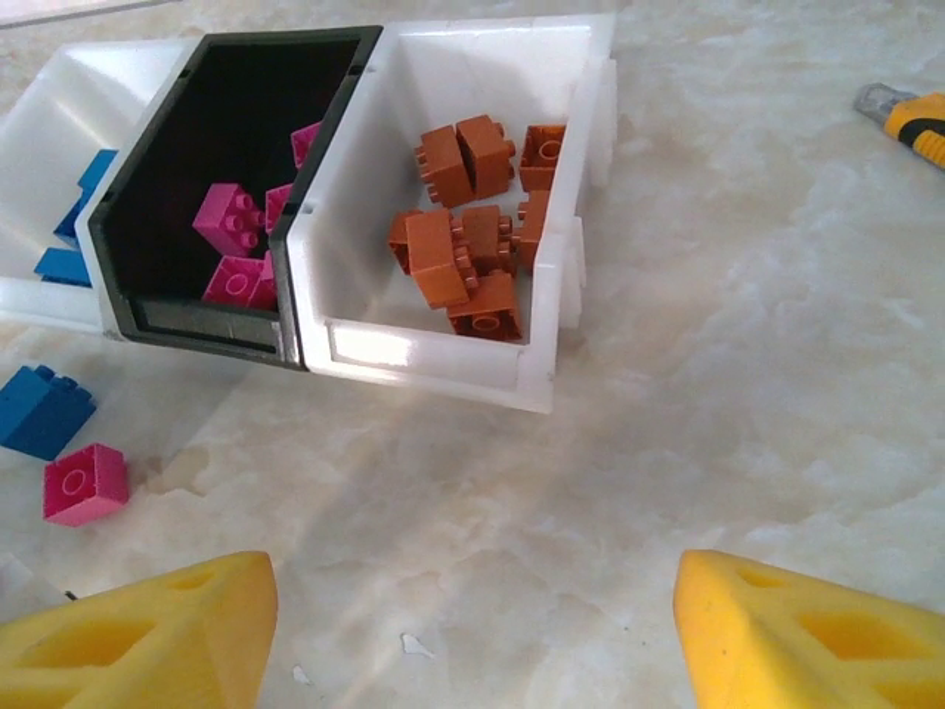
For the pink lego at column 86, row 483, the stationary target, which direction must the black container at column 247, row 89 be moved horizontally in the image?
left

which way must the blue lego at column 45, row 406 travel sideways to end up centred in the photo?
right

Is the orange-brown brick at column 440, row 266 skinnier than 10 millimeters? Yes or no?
no

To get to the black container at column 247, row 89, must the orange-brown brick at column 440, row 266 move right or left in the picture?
left

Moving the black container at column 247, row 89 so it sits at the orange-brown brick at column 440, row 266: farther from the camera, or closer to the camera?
closer

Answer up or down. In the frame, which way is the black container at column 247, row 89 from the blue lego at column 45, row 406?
up

